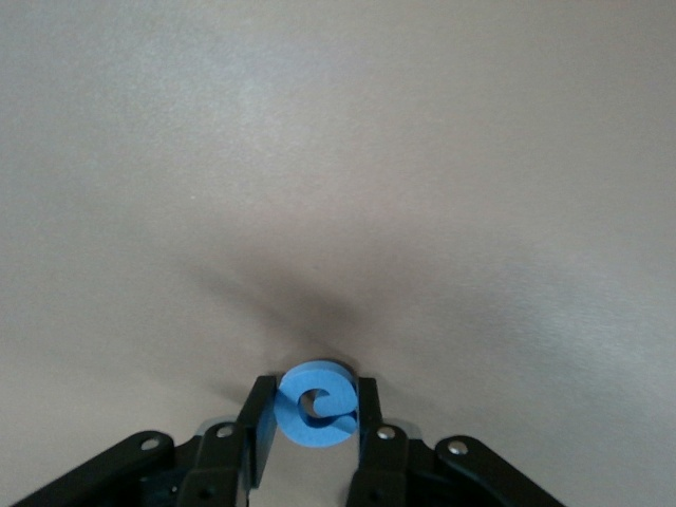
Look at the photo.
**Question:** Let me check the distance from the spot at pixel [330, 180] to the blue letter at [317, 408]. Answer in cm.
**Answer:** 8.4

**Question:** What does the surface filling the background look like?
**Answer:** A plain, smooth, greyish-beige surface

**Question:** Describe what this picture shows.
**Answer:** A black two-fingered gripper holds a blue piece shaped like a letter G over a plain greyish-beige surface with soft shadows.

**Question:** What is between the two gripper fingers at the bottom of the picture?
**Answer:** A blue letter G

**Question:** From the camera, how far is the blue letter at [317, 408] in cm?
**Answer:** 15.0

